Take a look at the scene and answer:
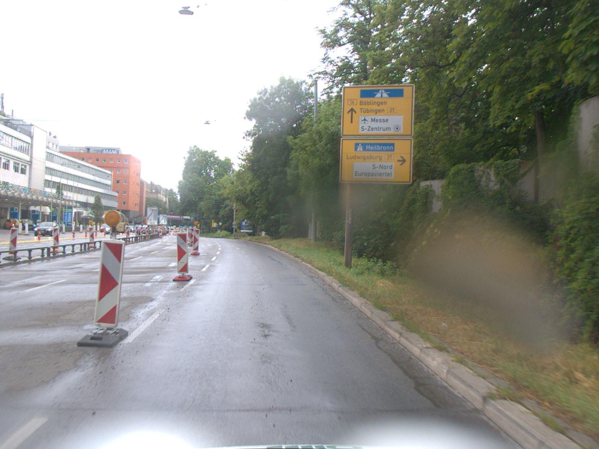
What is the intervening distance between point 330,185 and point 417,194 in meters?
7.32

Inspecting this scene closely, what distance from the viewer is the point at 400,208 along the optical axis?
84.3 feet

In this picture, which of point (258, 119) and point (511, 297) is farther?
point (258, 119)

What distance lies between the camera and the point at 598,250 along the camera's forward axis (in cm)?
883

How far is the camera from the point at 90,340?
7610 mm

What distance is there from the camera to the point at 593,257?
8820 mm

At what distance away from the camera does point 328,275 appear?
17117mm

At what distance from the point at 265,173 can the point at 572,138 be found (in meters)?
44.3

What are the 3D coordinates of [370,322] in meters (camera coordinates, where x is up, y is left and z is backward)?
(-1.50, -1.15, -9.79)

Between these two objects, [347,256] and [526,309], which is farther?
[347,256]

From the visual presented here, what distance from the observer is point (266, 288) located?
14.4 metres

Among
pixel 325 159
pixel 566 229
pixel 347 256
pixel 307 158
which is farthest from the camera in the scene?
pixel 307 158

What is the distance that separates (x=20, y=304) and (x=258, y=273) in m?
8.59

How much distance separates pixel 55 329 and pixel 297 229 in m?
42.9

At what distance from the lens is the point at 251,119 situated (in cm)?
5216

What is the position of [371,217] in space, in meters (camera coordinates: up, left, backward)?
(0.30, -3.10, -26.02)

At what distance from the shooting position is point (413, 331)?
809 centimetres

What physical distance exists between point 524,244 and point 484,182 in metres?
3.83

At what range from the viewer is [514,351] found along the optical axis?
677 cm

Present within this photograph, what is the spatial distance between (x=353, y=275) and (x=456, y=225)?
3.31 m

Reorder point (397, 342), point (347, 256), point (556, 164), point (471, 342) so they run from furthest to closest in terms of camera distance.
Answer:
point (347, 256)
point (556, 164)
point (397, 342)
point (471, 342)

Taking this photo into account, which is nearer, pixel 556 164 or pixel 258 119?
pixel 556 164

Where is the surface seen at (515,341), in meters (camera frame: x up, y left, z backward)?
(-1.38, -2.65, -7.53)
